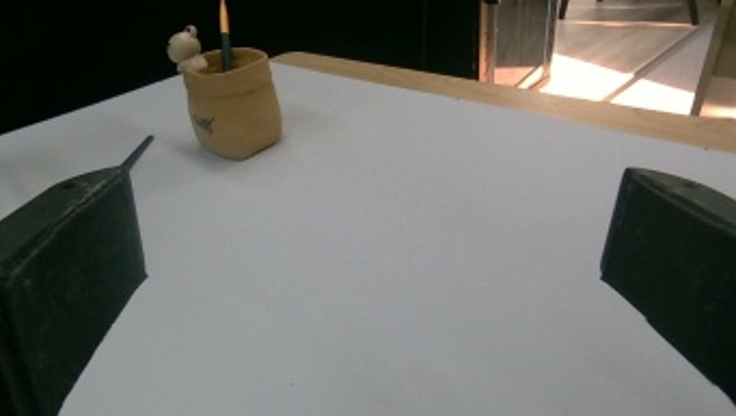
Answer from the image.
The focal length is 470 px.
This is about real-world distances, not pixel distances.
The spot at pixel (620, 164) from the spot at pixel (111, 115), distance? -> 20.7 inches.
Which is nearest the camera out of the spot at pixel (111, 115) and the spot at pixel (350, 391)? -> The spot at pixel (350, 391).
distance the spot at pixel (387, 145) and the spot at pixel (659, 203) -> 12.2 inches.
What depth does the camera see the spot at pixel (78, 87) at? -> 43.5 inches.
dist the spot at pixel (78, 87) to the spot at pixel (236, 298)? -> 44.0 inches.
Distance of the spot at pixel (387, 145) from the lens? -> 15.2 inches.
